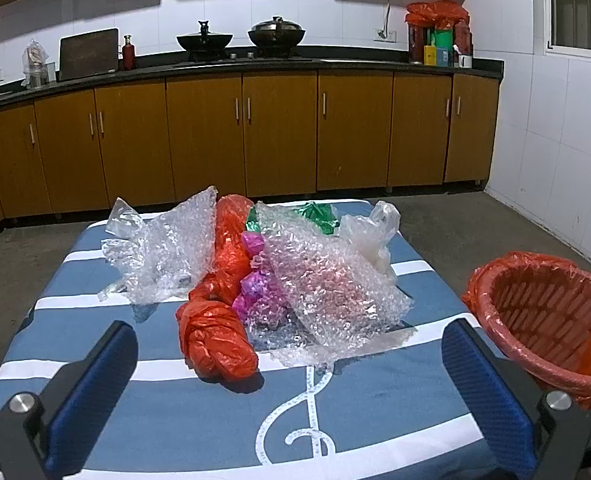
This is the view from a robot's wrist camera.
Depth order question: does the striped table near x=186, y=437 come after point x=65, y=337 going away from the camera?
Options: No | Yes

No

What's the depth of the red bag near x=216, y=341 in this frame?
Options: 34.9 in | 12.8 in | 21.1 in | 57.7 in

12.8 in

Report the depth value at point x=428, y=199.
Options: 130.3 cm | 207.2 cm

207.2 cm

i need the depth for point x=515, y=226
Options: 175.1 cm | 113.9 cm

175.1 cm

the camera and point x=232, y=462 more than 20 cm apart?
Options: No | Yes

Yes

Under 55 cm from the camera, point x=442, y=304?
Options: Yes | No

Yes

